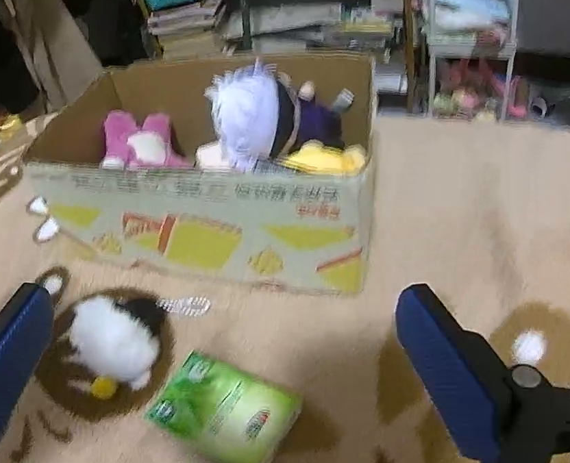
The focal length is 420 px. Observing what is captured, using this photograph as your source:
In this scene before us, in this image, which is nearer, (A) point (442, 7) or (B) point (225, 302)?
(B) point (225, 302)

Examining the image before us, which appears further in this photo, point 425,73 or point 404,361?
point 425,73

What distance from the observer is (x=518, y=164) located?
35.7 centimetres

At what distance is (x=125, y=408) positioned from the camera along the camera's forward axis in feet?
0.84

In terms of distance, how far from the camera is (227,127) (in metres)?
0.29

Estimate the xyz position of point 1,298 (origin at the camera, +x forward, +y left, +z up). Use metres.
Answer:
(0.318, 0.251, -0.071)

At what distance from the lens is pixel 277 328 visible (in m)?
0.29

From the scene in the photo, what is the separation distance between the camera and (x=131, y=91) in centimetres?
36.5

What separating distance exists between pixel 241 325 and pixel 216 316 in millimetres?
20

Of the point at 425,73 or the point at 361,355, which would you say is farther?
the point at 425,73

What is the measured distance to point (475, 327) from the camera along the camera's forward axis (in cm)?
26.4

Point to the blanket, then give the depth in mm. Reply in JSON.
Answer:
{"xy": [536, 207], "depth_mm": 317}

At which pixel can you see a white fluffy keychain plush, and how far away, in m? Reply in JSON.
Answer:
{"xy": [113, 340], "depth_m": 0.254}

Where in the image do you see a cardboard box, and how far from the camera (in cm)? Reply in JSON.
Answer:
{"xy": [227, 241], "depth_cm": 27.4}

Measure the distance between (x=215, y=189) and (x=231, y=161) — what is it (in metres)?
0.07

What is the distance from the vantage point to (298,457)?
0.23 m

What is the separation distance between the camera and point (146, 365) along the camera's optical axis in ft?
0.86

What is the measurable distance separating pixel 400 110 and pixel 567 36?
66.5cm

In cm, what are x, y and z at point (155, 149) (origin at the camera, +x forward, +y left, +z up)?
(34.0, 10.9, 6.8)

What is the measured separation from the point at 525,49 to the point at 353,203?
127.5 centimetres
